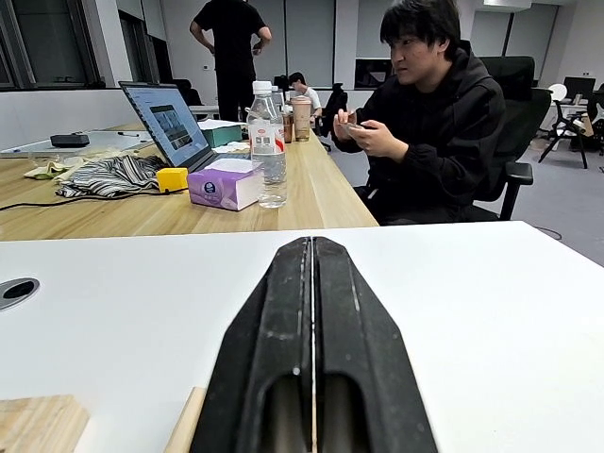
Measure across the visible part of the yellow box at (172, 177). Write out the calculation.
Real span ≈ 5.3 cm
Edge pixels: (172, 168), (172, 192)
Span in the image = 192 − 168 = 24 px
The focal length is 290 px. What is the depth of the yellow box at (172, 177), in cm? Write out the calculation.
Depth = focal length × real span / span in the image = 290 × 5.3 / 24 = 64.0 cm
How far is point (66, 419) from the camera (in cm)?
17.1
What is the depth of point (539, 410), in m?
0.20
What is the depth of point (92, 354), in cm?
23.8
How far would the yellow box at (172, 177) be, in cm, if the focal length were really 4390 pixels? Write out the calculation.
Depth = focal length × real span / span in the image = 4390 × 5.3 / 24 = 969.5 cm
